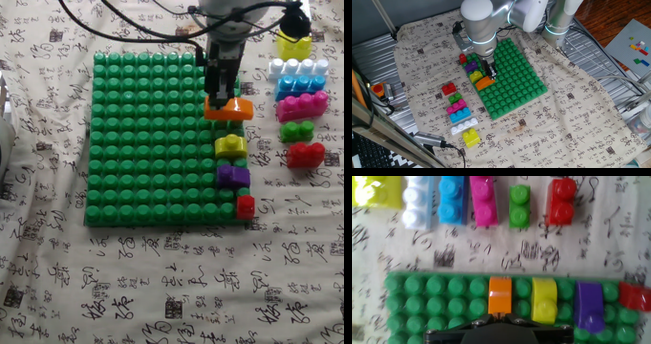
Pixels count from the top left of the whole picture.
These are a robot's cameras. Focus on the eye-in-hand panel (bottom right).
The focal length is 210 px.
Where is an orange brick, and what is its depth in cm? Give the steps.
Location: (500, 294)
Opposite edges: (488, 295), (511, 295)
Size in the image = 511 - 488 = 23 px
Actual size ≈ 3.2 cm
Distance from the camera = focal length × actual size / size in the image = 210 × 3.2 / 23 = 29.2 cm
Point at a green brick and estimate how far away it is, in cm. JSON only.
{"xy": [519, 204], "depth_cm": 30.2}
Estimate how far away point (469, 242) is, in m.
0.336
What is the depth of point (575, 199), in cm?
32.6
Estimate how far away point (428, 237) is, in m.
0.336
